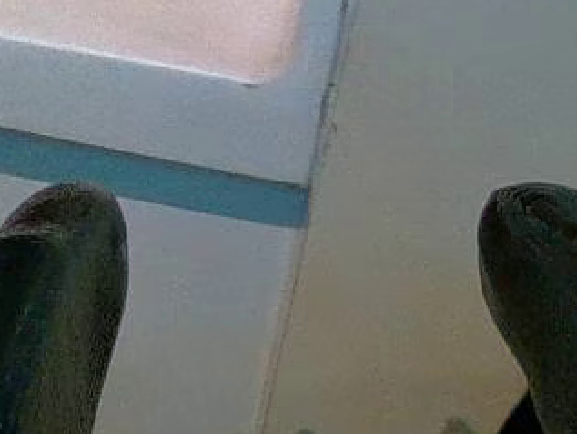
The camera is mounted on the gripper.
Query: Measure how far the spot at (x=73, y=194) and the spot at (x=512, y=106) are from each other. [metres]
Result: About 0.136 metres.
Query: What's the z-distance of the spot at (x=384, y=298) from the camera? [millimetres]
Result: About 259 millimetres from the camera.
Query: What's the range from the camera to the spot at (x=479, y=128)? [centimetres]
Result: Estimated at 20.3 centimetres.
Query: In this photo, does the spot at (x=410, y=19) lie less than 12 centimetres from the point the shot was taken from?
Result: no
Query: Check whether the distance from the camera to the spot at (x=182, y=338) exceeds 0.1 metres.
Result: yes
